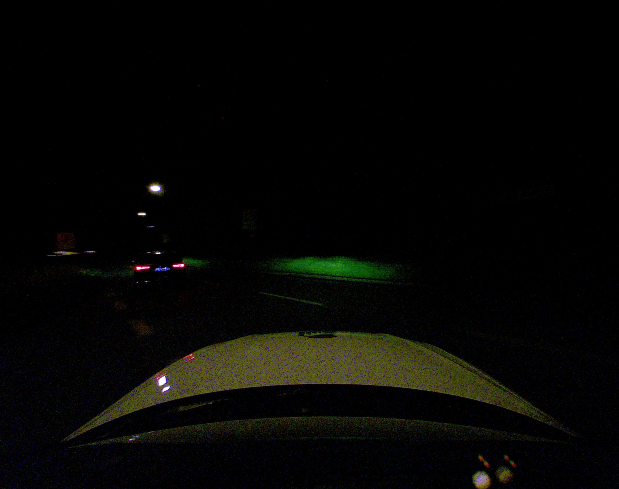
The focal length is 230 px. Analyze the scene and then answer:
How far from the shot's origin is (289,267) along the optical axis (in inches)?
509

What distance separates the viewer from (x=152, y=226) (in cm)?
5992

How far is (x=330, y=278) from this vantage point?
1057 centimetres

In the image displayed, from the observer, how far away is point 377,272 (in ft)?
30.1

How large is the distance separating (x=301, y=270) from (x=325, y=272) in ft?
5.58

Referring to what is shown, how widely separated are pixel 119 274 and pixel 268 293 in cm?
1651

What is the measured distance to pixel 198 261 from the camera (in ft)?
78.7

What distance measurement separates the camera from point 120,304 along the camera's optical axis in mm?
6935

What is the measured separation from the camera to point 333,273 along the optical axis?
10.7 m

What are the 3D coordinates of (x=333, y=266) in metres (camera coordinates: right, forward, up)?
(0.92, 10.64, -1.07)

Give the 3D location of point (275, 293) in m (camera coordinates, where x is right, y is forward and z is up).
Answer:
(-1.28, 7.71, -1.66)

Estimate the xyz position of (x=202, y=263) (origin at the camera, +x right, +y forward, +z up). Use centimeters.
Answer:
(-1054, 2199, -192)

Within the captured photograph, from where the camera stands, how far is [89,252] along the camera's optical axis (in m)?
74.0

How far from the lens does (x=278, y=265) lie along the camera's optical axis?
546 inches
